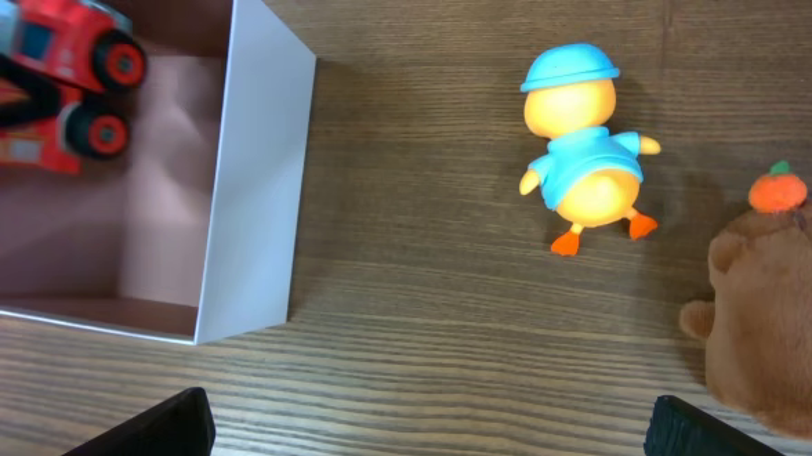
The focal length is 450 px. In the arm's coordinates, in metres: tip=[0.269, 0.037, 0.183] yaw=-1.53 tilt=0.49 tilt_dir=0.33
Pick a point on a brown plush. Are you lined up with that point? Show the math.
Brown plush: at (790, 325)
Spot straight below the gripper: (484, 315)
Error right in the picture ≈ 0.138 m
Error up in the picture ≈ 0.006 m (as if seen from straight overhead; perspective puts the point's pixel below the landing spot)
Picture right, in the arm's axes = (cos(yaw), sin(yaw)) = (cos(-1.53), sin(-1.53)) = (0.041, -0.999)
Picture up, in the arm's axes = (-sin(yaw), cos(yaw)) = (0.999, 0.041)
Move = error right × picture right + error up × picture up = 0.138 × (0.041, -0.999) + 0.006 × (0.999, 0.041) = (0.012, -0.138) m
Target = tip + move = (0.269, 0.037) + (0.012, -0.138) = (0.281, -0.101) m
Length of the move = √(0.012² + (-0.138)²) = 0.139 m
Lined up (within 0.02 m)? 0.139 ≥ 0.02, so no
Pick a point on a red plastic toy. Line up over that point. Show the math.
Red plastic toy: at (72, 55)
Spot straight below the gripper: (484, 315)
Error right in the picture ≈ -0.224 m
Error up in the picture ≈ 0.145 m
Picture right, in the arm's axes = (cos(yaw), sin(yaw)) = (cos(-1.53), sin(-1.53)) = (0.041, -0.999)
Picture up, in the arm's axes = (-sin(yaw), cos(yaw)) = (0.999, 0.041)
Move = error right × picture right + error up × picture up = -0.224 × (0.041, -0.999) + 0.145 × (0.999, 0.041) = (0.136, 0.230) m
Target = tip + move = (0.269, 0.037) + (0.136, 0.230) = (0.405, 0.267) m
Length of the move = √(0.136² + 0.230²) = 0.267 m
Lined up before the move (within 0.02 m)? 0.267 ≥ 0.02, so no
